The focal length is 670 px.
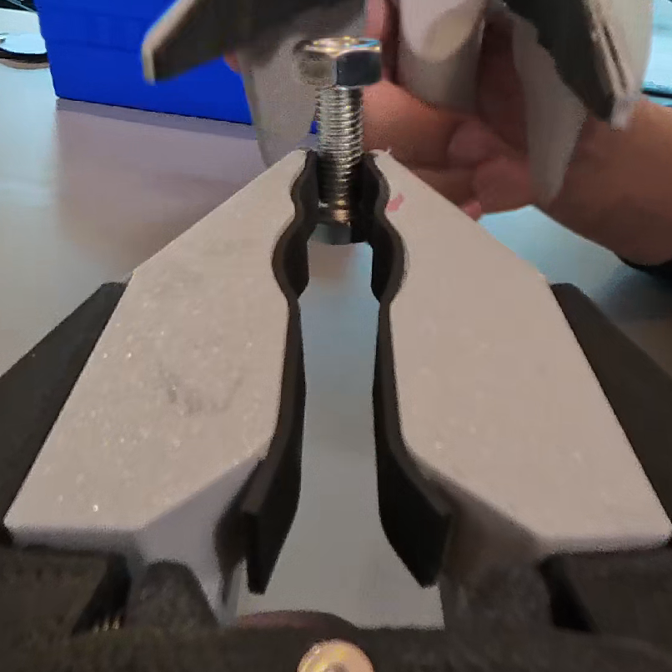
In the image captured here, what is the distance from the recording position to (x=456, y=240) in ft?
0.338

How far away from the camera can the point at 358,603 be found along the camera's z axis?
0.214 m

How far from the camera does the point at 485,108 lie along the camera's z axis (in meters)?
0.219

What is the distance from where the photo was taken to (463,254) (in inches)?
3.95

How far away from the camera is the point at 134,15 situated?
490mm

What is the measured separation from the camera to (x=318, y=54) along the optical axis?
0.382 feet

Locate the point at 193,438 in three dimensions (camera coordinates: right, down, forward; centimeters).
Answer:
(-1.5, 1.0, 7.6)

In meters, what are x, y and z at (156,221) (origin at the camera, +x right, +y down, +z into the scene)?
(-0.106, -0.071, 0.391)

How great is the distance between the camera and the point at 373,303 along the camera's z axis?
34.2cm

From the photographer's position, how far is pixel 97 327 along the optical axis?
3.51 inches

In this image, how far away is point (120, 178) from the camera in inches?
17.11
